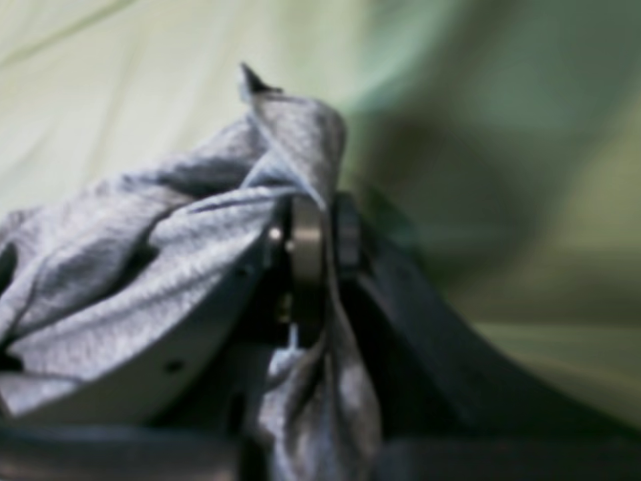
(1) Which has more distance from the camera: point <515, 239> or point <151, 55>?
Solution: point <151, 55>
(2) Is point <445, 254> nearer to the camera than point <4, 71>, or the other way round?
Solution: point <445, 254>
(3) Please tell me the depth of point <503, 254> as seen from the camera. I need it in millimeters. Leave out the unit.
Solution: 131
(4) Is point <556, 179> farther from the camera than point <433, 45>, or is it the other way around?
Solution: point <433, 45>
(5) Straight-line distance, point <556, 179> to point <503, 254>? I need it in millimeters. Leave out the unit.
Solution: 32
(6) What's the 3D distance point <151, 55> to point <515, 239>? I need it in millimeters. Leave out the unit.
Solution: 256
(7) What's the spatial distance between point <4, 71> and point <445, 254>? I need it in millimeters. Leave out the unit.
Solution: 447
